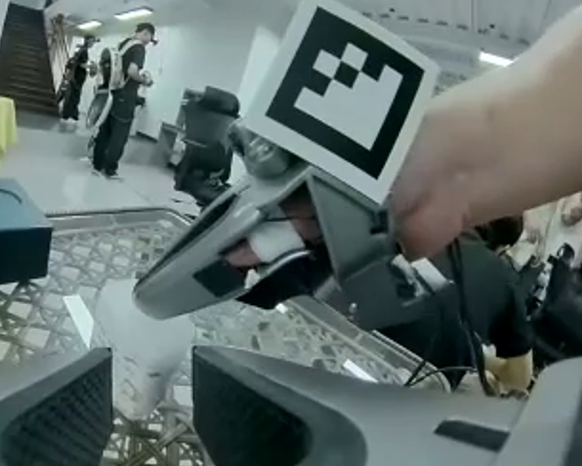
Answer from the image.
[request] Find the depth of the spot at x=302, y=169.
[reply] I'd estimate 0.12 metres.
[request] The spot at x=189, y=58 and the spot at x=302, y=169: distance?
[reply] They're about 4.77 metres apart.
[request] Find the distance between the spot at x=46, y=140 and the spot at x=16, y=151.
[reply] Around 0.45 metres.
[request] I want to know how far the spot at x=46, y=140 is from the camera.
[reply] It's 2.45 metres away.
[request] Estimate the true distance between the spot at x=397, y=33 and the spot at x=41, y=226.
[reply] Roughly 4.38 metres in a straight line.
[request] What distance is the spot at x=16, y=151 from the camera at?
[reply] Depth: 2.07 metres.
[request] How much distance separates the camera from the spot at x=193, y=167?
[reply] 1.91 metres or so.
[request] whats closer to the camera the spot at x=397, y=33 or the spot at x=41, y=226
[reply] That would be the spot at x=41, y=226.
